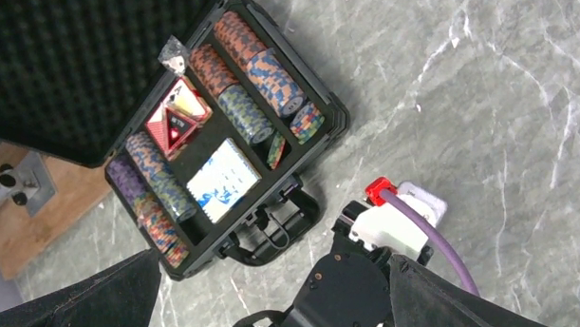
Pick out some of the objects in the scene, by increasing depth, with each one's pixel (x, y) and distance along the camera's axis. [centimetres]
- poker chip stack: [306, 124], 44.9 cm
- poker chip stack: [278, 144], 48.0 cm
- poker chip stack: [233, 100], 48.1 cm
- clear plastic bag: [174, 55], 51.8 cm
- poker chip stack: [145, 154], 55.8 cm
- poker chip stack: [150, 214], 56.8 cm

